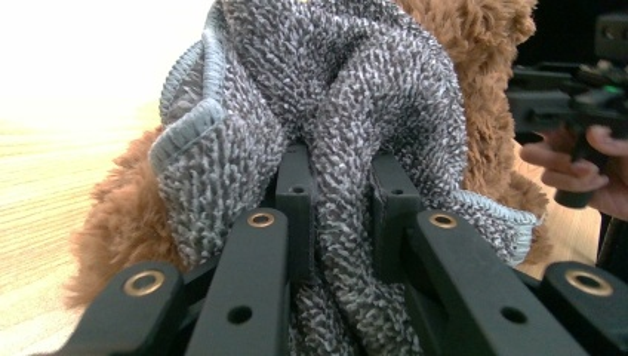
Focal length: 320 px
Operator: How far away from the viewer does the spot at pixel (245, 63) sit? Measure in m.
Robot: roughly 0.10 meters
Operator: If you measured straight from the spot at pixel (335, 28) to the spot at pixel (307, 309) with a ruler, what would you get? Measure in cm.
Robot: roughly 8 centimeters
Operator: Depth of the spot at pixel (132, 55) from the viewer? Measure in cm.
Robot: roughly 26 centimeters
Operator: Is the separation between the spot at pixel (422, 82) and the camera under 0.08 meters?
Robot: no
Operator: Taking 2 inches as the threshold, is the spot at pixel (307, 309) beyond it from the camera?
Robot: yes
